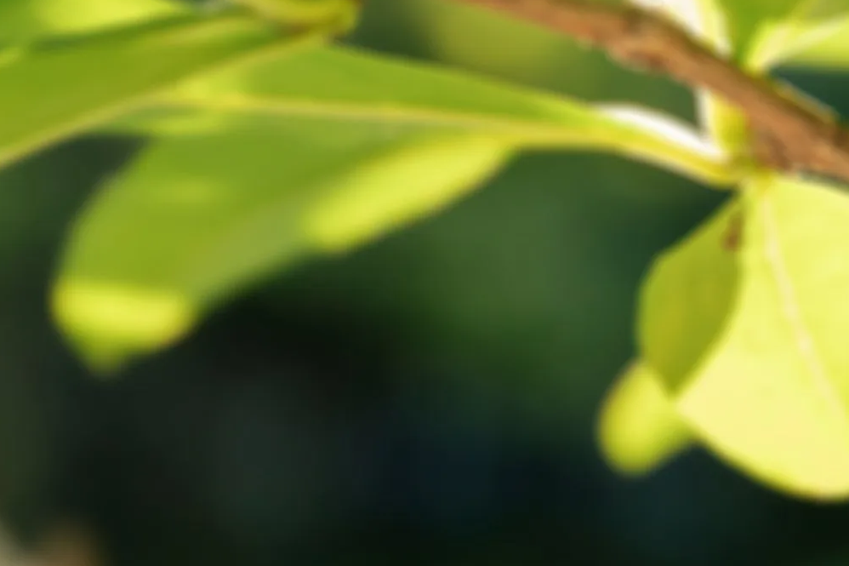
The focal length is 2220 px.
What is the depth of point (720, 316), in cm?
13.6
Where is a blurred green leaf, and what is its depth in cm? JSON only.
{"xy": [247, 217], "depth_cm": 15.6}
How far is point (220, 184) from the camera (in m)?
0.15
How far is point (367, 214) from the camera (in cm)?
16.3
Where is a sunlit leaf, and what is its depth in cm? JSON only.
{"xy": [449, 107], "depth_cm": 13.7}
